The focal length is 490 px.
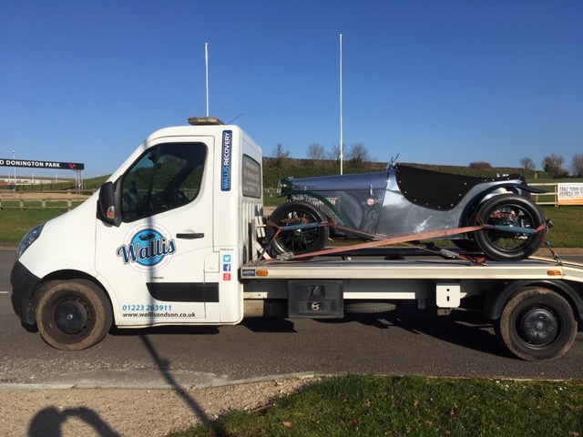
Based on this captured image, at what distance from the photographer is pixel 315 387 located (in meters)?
4.00

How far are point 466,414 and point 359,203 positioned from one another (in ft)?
9.46

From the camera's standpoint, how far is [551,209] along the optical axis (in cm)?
2289

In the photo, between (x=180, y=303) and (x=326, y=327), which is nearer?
(x=180, y=303)

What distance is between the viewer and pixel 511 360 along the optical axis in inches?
198

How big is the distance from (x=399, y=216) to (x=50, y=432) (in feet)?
13.4

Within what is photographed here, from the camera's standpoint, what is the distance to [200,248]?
4969mm

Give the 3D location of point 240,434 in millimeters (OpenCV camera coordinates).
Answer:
(-340, 1430, 3246)

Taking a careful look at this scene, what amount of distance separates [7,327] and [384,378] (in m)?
4.93

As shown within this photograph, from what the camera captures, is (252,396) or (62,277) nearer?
(252,396)

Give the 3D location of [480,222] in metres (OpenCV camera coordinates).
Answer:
(2.11, 0.05, 5.48)

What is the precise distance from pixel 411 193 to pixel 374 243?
2.54 feet

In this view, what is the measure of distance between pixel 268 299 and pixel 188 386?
141 centimetres

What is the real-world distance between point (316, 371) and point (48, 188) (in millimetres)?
72552

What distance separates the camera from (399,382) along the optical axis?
4055 millimetres

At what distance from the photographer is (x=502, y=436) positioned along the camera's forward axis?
319cm

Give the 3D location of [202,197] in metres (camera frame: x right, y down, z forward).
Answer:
(-0.90, -0.22, 4.96)

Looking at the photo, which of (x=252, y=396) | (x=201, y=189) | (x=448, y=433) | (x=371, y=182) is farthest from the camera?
(x=371, y=182)

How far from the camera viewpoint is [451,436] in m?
3.20

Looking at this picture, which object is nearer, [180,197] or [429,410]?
[429,410]

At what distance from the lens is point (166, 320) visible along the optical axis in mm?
5062

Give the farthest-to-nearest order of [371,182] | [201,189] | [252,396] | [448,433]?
[371,182] → [201,189] → [252,396] → [448,433]

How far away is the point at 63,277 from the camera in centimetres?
523
